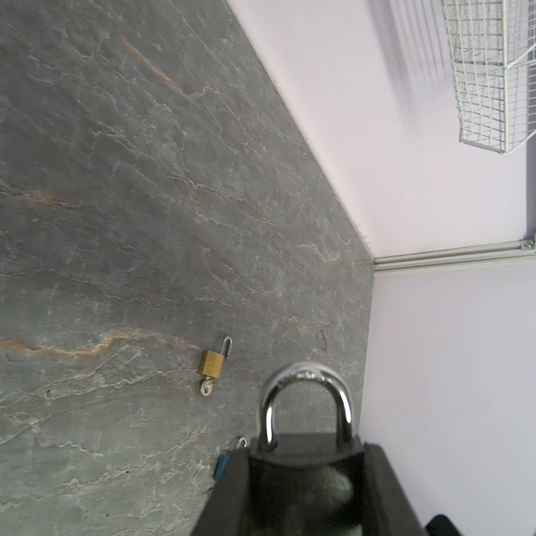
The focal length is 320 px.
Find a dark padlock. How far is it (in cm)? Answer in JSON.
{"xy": [305, 467], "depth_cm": 8.0}
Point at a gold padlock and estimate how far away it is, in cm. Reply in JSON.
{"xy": [212, 359], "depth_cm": 35.7}
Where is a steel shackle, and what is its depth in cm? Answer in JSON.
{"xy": [301, 371], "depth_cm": 8.7}
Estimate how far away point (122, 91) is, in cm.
29.7
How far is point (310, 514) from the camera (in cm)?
8.0
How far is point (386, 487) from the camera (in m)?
0.08
